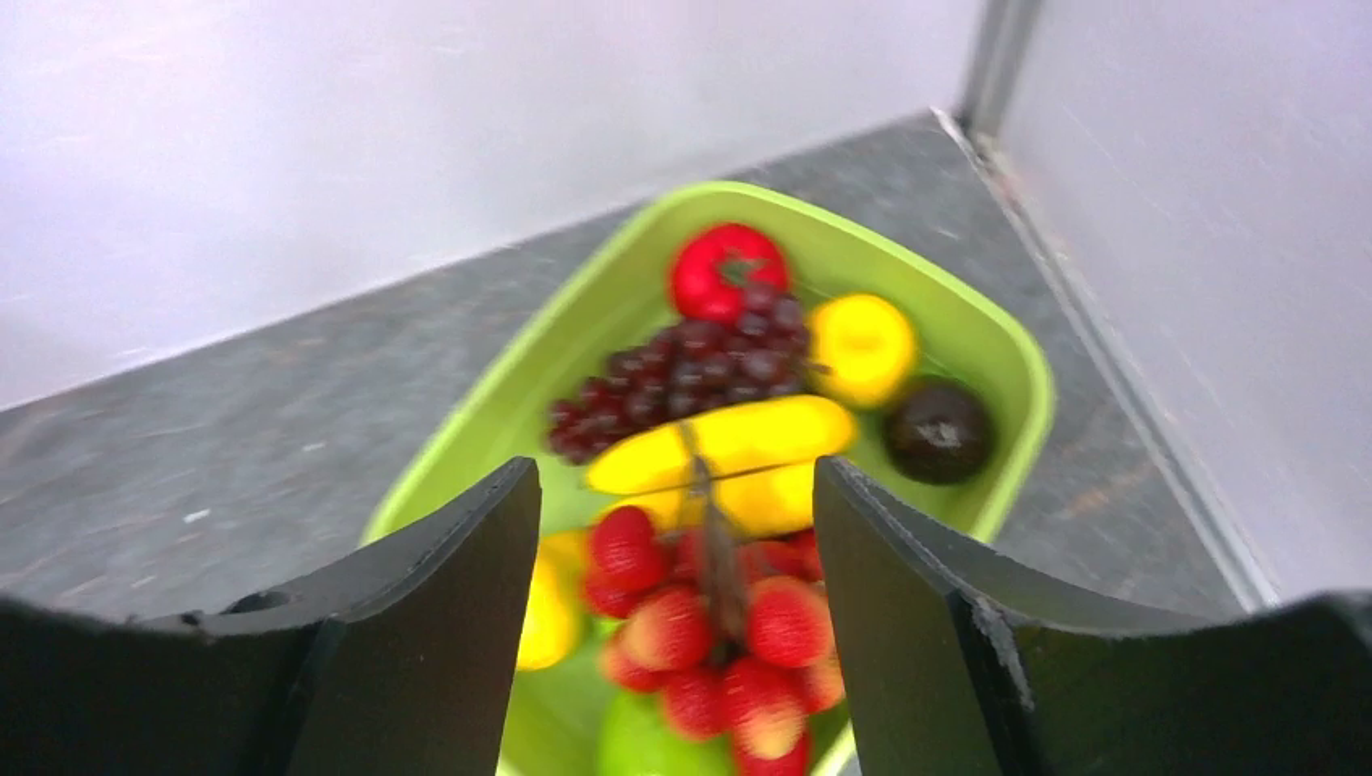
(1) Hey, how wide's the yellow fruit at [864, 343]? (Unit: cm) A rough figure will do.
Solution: 6 cm.
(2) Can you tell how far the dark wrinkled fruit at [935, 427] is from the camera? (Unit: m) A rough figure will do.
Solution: 0.39 m.
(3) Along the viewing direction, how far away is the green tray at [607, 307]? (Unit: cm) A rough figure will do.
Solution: 47 cm.
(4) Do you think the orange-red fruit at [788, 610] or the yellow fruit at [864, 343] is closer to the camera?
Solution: The orange-red fruit.
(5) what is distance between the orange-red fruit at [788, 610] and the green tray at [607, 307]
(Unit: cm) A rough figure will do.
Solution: 25 cm.
